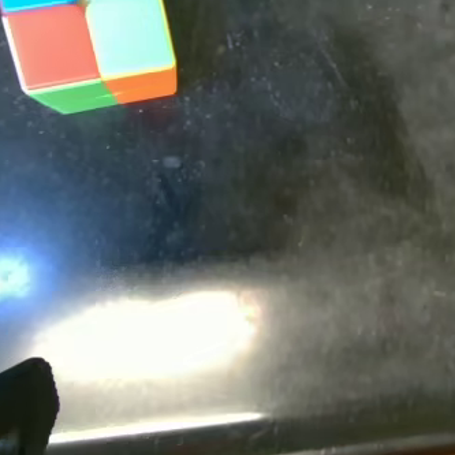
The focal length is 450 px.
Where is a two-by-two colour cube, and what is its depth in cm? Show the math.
Location: (86, 30)
Edge pixels: (12, 53), (167, 25)
Span in the image = sqrt((167 - 12)^2 + (53 - 25)^2) = 158 px
Physical span: about 4.9 cm
Depth = focal length * physical span / span in the image = 450 * 4.9 / 158 = 14.0 cm
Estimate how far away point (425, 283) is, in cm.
22.1
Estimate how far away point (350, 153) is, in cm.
20.9
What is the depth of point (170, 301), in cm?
20.1
